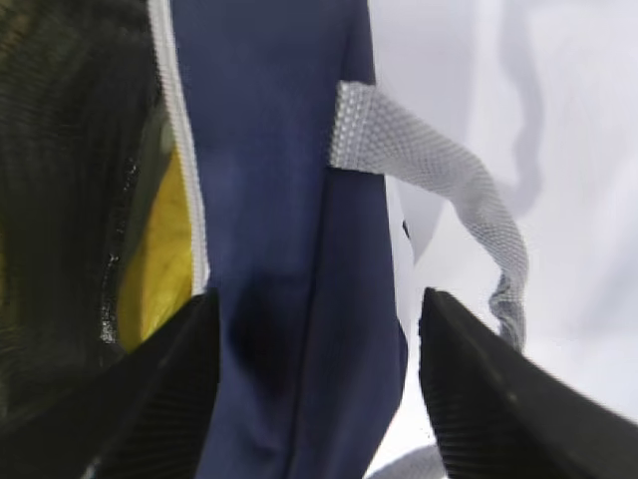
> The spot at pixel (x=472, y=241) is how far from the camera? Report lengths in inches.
Estimated at 11.4 in.
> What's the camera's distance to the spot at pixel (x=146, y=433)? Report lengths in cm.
About 7.4 cm.
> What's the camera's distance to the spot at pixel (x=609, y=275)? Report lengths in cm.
27.1 cm or so.
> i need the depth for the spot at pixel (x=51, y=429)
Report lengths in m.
Roughly 0.067 m.
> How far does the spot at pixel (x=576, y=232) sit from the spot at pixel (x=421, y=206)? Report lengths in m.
Around 0.086 m, point to point.
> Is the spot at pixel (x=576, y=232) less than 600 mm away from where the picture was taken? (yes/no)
yes
